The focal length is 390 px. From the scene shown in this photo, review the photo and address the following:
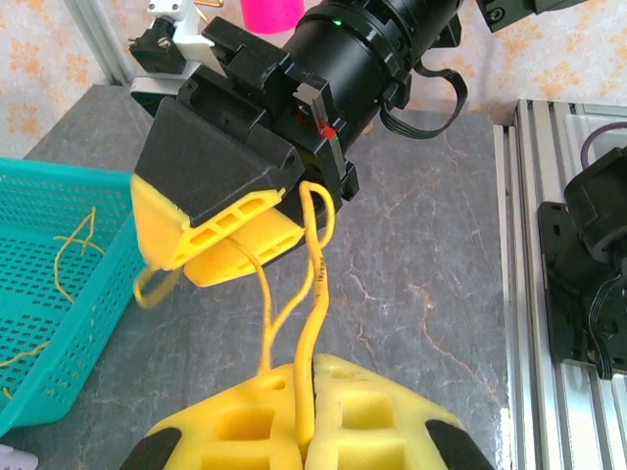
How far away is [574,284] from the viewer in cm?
37.9

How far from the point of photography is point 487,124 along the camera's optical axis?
0.568m

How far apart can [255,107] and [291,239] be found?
7.2 centimetres

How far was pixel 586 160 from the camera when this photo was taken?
0.500 meters

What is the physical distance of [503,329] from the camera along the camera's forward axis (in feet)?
1.254

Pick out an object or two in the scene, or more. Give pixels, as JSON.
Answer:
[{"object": "thin yellow flexible cable", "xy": [319, 294]}]

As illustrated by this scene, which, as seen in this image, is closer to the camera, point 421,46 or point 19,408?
point 421,46

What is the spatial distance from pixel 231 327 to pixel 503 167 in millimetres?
409

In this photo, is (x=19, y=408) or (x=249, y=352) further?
(x=249, y=352)

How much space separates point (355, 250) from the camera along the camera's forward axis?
452 millimetres

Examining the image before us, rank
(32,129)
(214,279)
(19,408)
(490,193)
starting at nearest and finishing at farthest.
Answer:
(214,279), (19,408), (490,193), (32,129)

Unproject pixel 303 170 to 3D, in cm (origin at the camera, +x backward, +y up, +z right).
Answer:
(-15.6, 2.6, -0.2)

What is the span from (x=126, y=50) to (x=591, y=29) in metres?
0.743

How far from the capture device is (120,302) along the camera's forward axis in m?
0.402

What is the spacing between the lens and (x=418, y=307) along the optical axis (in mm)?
404

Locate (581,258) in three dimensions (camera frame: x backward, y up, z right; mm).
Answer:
(-361, -21, 258)

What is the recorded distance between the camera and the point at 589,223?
31.8 cm

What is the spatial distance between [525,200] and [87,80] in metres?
0.756
